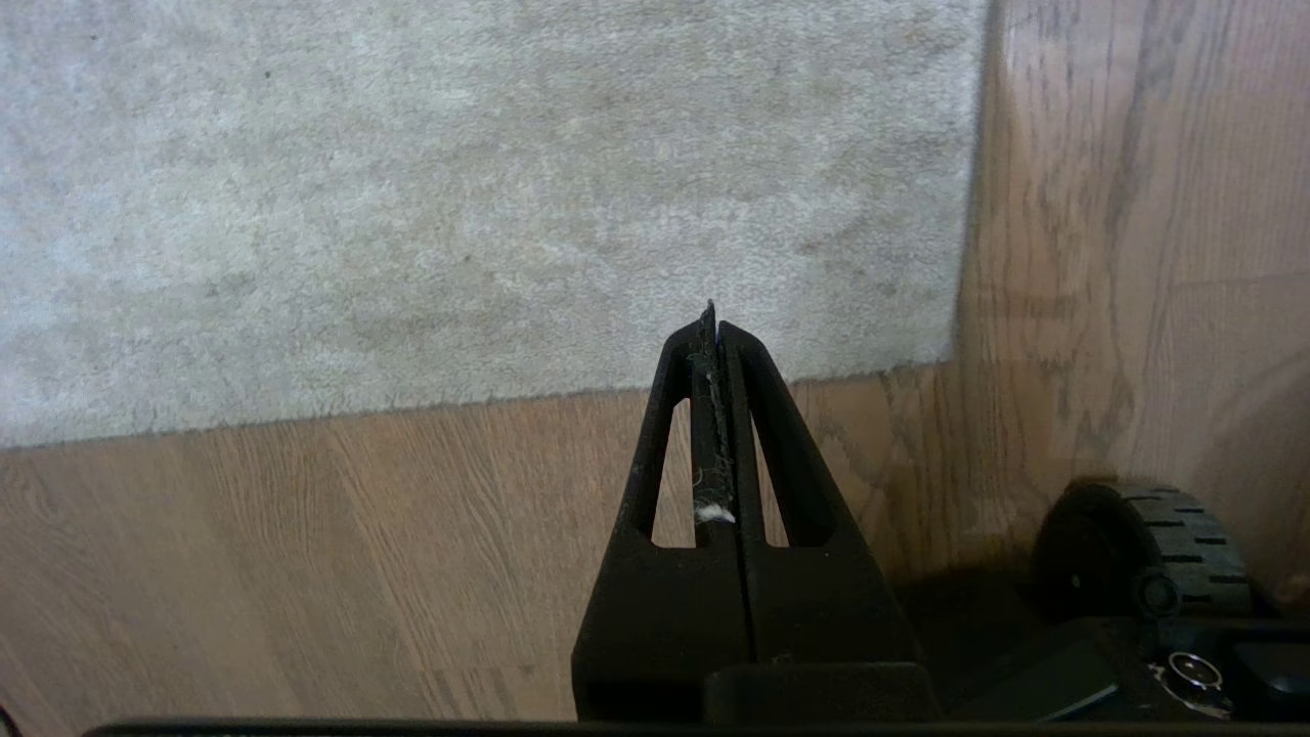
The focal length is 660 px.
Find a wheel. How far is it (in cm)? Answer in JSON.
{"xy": [1134, 554], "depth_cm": 43.7}
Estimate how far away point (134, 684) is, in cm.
68.7
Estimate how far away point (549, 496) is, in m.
0.542
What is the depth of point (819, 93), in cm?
40.1
